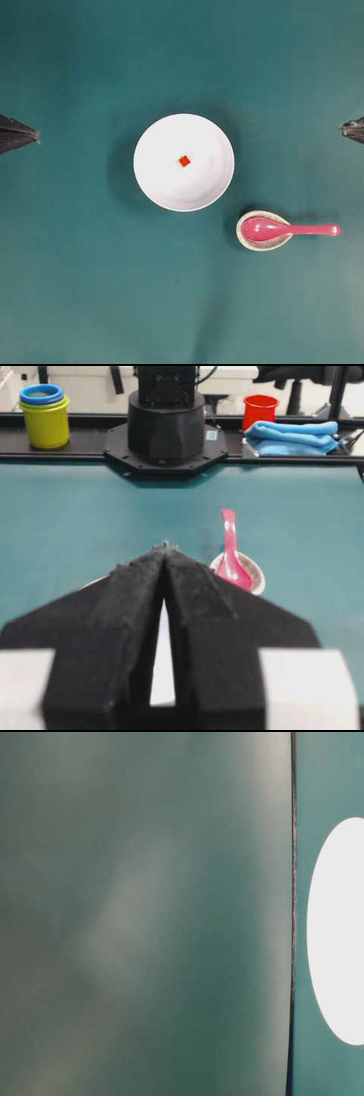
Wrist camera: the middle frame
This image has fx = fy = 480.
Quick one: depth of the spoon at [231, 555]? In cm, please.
Looks like 55.3 centimeters.
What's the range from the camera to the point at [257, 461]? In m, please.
The camera is 0.816 meters from the point at [257, 461].
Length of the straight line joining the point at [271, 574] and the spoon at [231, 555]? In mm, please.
Approximately 50 millimeters.
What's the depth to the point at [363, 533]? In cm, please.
It's 64.0 centimeters away.
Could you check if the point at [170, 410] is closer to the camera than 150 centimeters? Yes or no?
yes
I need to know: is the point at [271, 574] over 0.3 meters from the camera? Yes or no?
yes
